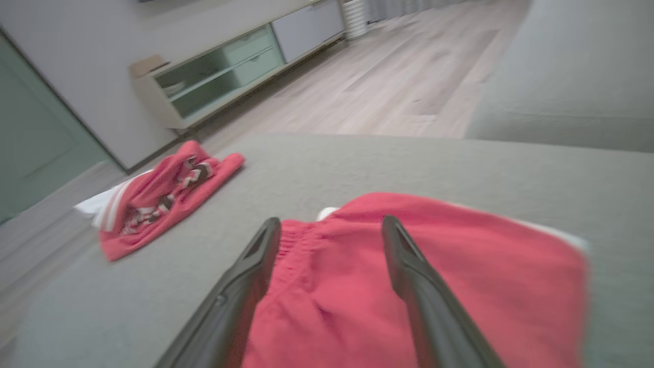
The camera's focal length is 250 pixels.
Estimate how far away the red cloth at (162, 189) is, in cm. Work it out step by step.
Real size: about 7.4 cm
Edges: (150, 171), (183, 219)
Apparent size = sqrt((183 - 150)^2 + (219 - 171)^2) = 58 px
Depth = focal length * real size / apparent size = 250 * 7.4 / 58 = 31.9 cm
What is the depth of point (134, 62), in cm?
163.1
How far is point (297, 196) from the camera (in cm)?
26.9
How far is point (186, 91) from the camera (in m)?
1.659
